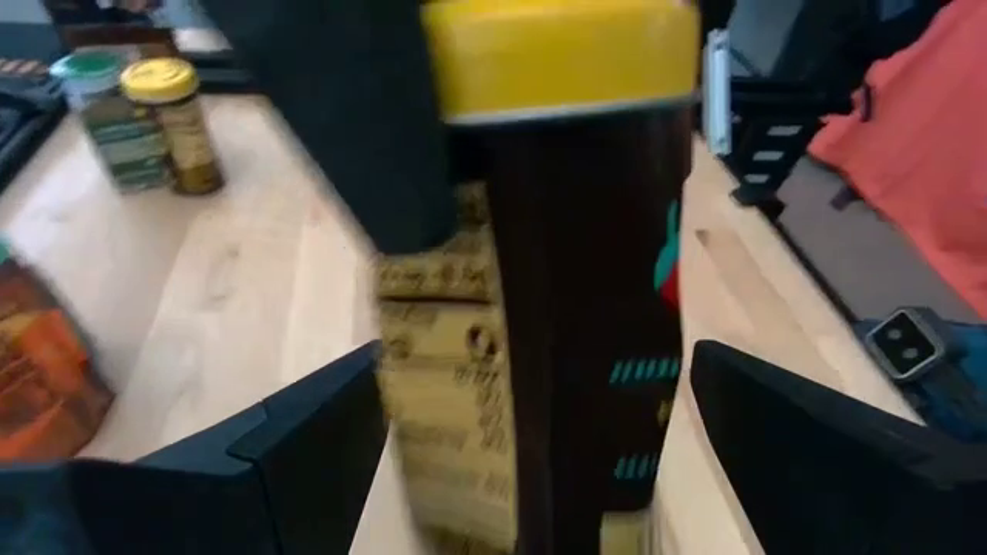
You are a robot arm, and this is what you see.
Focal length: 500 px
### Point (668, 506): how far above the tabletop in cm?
0.0 cm

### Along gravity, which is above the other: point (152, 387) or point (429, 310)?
point (429, 310)

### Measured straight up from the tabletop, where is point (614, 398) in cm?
24.7 cm

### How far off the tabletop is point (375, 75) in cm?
28.4 cm

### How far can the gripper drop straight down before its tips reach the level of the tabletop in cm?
21.4 cm

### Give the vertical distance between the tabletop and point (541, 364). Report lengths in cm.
25.4 cm

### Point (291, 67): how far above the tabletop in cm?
28.3 cm

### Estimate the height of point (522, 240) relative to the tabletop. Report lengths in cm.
26.9 cm

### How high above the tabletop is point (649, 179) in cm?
27.5 cm

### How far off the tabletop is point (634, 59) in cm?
28.6 cm

